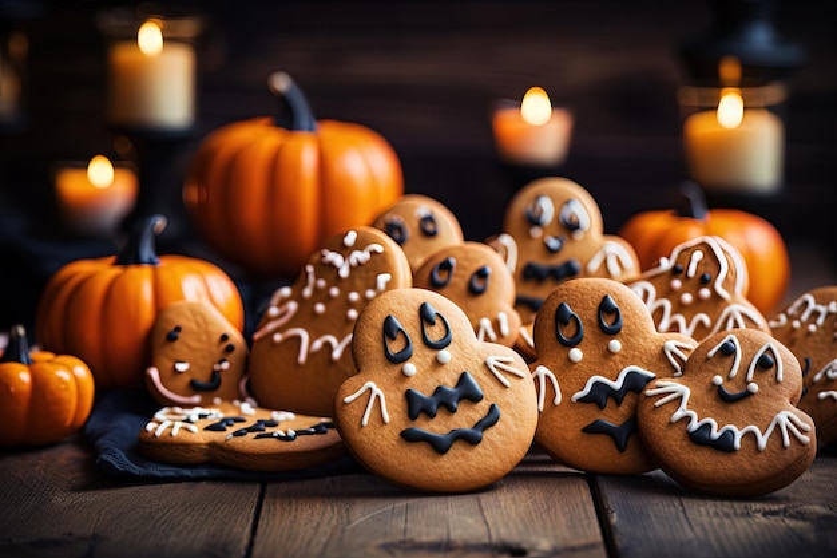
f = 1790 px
> Check whether the cookie with dotted icing at (433, 398) measures more than 4.9 cm from side to side.
Yes.
> Not the length, the width: how wide is the lit candle at (151, 82)? Measure in cm.
6.6
> Depth-wise, which is further back, the lit candle at (151, 82) or the cookie with dotted icing at (433, 398)?
lit candle
